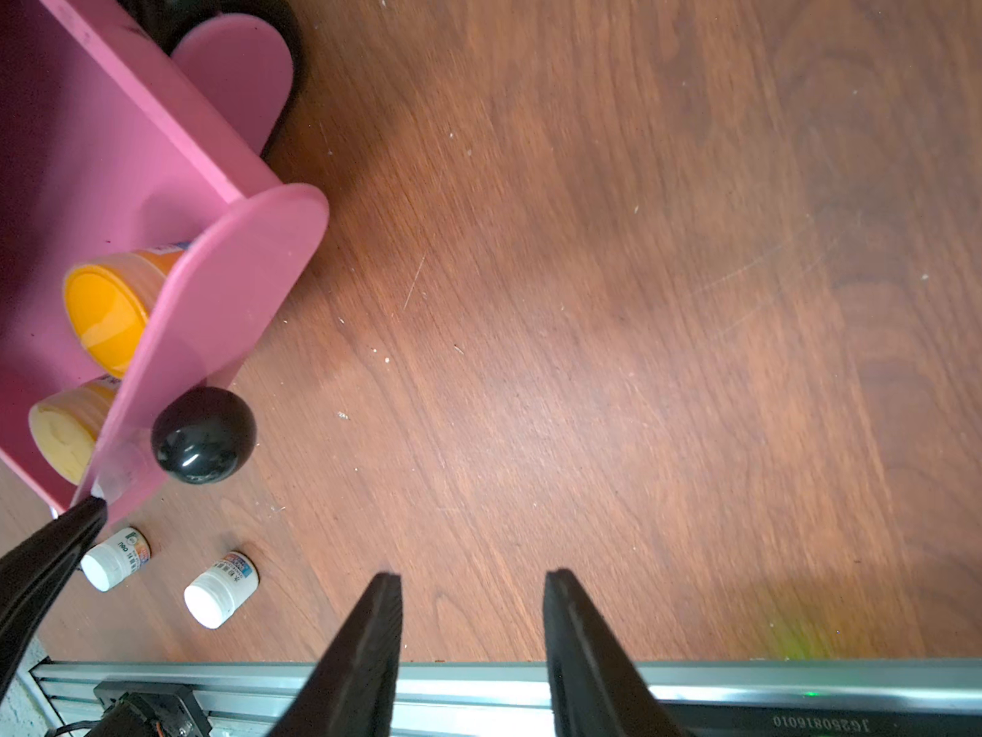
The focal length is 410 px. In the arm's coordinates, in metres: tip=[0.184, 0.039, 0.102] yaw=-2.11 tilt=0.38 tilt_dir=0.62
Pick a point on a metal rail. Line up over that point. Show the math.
Metal rail: at (736, 683)
Going straight down, the gripper lands at: (558, 420)
Offset right in the picture ≈ 0.087 m
Offset up in the picture ≈ -0.109 m
Picture right, in the arm's axes = (cos(yaw), sin(yaw)) = (cos(-2.11), sin(-2.11)) = (-0.513, -0.858)
Picture up, in the arm's axes = (-sin(yaw), cos(yaw)) = (0.858, -0.513)
Move = offset right × picture right + offset up × picture up = 0.087 × (-0.513, -0.858) + (-0.109) × (0.858, -0.513) = (-0.138, -0.019) m
New position = tip + move = (0.184, 0.039) + (-0.138, -0.019) = (0.046, 0.020) m
Length of the move = √((-0.138)² + (-0.019)²) = 0.139 m
Lined up already (within 0.02 m)? 0.139 ≥ 0.02, so no
